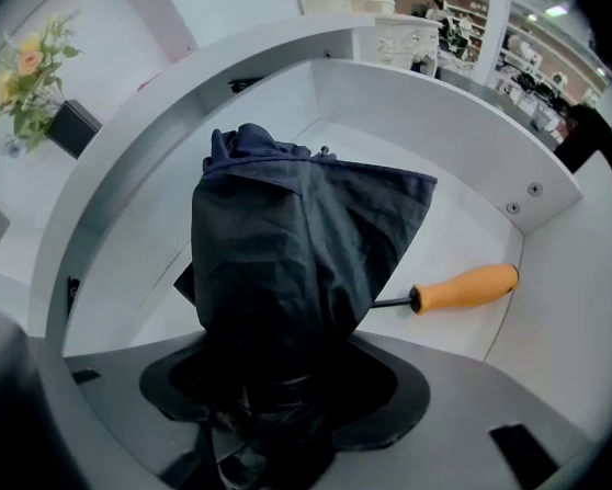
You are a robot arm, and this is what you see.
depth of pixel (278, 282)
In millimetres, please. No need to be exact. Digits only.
71

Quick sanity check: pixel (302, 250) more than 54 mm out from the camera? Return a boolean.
True

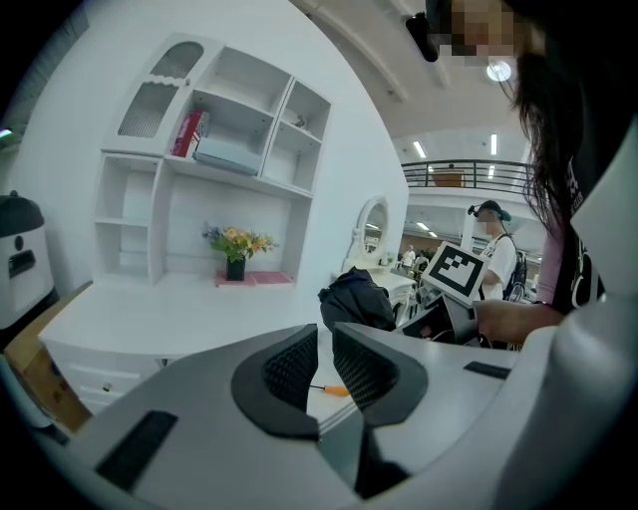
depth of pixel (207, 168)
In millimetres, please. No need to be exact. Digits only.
488

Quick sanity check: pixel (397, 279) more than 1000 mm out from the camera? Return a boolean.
True

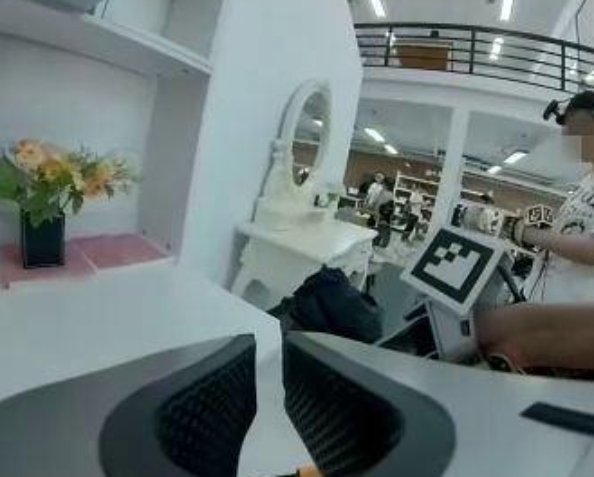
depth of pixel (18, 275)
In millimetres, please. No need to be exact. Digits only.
378

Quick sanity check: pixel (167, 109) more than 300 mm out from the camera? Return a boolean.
True

